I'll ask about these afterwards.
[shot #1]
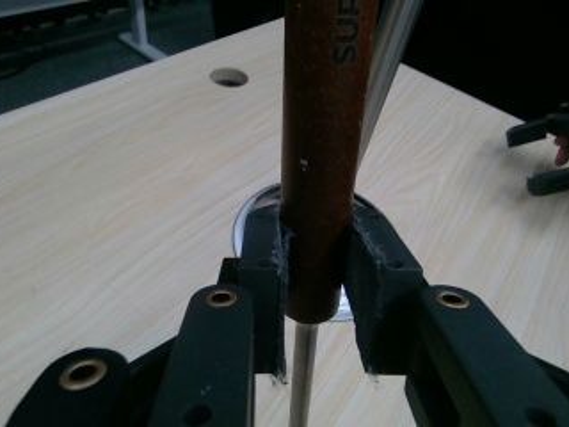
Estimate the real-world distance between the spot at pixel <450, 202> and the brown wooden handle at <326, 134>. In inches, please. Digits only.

14.3

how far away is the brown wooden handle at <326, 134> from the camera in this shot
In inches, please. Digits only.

3.2

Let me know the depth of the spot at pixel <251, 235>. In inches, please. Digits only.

3.4

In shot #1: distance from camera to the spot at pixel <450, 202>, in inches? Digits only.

15.9

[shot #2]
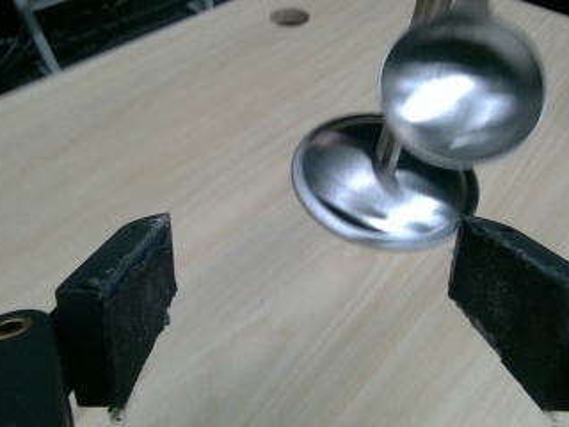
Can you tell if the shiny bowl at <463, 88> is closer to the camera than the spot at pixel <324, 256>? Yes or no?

Yes

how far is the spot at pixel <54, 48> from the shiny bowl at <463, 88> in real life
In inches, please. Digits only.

73.4

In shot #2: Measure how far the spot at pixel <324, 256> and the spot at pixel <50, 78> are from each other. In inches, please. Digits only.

13.2

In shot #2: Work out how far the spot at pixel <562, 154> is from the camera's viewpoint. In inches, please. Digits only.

13.4

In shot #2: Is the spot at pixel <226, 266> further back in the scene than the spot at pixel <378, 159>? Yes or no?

No

